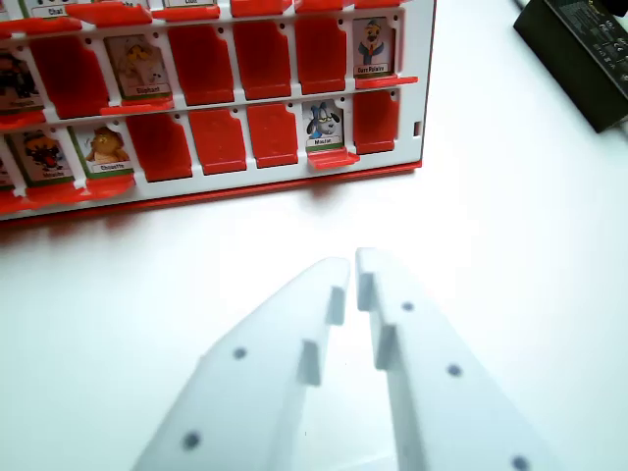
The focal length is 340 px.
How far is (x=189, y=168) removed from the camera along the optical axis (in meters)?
0.199

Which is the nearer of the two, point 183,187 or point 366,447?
point 366,447

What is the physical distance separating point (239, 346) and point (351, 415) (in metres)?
0.142

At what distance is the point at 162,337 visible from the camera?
0.608 ft

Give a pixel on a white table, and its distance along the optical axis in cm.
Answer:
(510, 216), 23.1 cm

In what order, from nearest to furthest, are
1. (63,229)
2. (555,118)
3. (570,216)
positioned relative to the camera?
(63,229)
(570,216)
(555,118)

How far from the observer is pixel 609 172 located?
0.825 ft

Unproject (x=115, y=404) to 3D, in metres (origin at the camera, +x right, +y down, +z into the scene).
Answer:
(-0.102, 0.091, 0.172)

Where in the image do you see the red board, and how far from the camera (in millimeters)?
(211, 185), 206 millimeters

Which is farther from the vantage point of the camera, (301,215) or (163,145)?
(301,215)

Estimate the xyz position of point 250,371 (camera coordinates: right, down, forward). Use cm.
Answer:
(-1.2, 2.6, 6.1)

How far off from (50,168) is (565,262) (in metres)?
0.316

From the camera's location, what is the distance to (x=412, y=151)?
224mm

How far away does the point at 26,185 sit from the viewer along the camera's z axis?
0.616ft

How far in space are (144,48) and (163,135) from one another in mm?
43

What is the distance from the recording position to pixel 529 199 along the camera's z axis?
236mm

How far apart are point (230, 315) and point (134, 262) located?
0.209 ft

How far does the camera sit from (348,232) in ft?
0.711

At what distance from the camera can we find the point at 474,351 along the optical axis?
0.646 feet
